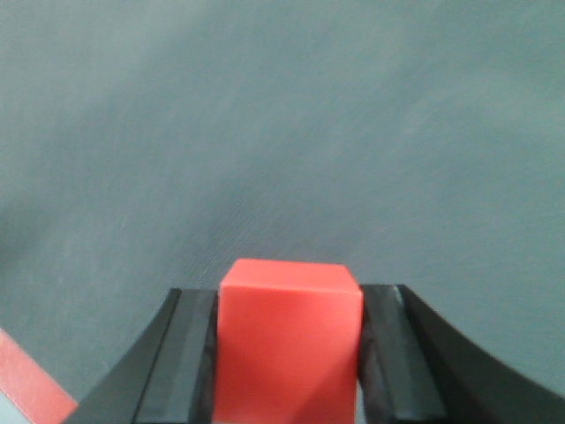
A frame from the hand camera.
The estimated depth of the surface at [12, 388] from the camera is 33.7cm.
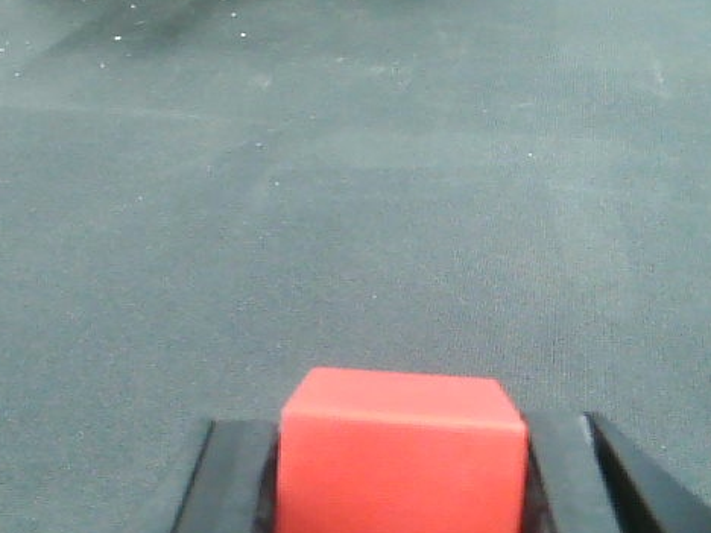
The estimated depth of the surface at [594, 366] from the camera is 44.5cm.
